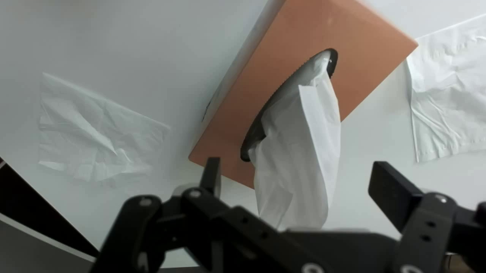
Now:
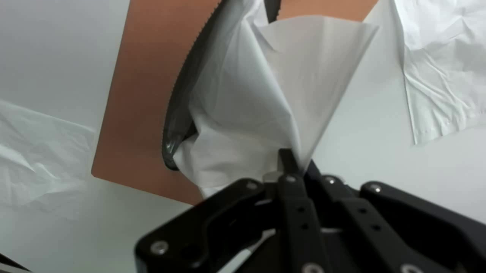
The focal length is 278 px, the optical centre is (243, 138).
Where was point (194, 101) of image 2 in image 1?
[269, 119]
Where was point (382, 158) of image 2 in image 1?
hidden
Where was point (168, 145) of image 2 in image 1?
[247, 143]
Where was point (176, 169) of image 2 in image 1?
[248, 160]
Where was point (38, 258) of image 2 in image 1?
[95, 227]
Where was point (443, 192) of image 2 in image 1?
hidden
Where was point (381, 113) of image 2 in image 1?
[391, 136]
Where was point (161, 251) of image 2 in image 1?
on the gripper
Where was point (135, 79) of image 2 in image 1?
[239, 103]
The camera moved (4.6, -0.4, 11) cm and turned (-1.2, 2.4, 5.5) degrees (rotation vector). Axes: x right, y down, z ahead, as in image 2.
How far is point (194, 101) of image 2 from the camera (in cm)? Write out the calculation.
Same point in image 1: (269, 119)
Lens distortion: small
Without the rotation = (269, 119) rotated by (1.2, -2.4, -5.5) degrees = (255, 111)
Parallax in x = 255 - 194 = 61 px
Pixels from centre = 255 - 243 = 12 px
Depth = (focal length * move right - pixels from centre * move ahead) / parallax = (278 * 4.6 - 12 * 11) / 61 = (1278.8 - 132) / 61 = 1146.8 / 61 = 18.8 cm
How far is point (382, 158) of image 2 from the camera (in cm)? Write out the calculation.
Same point in image 1: hidden, so can't triangulate
Depth by eye ~ 39.1 cm
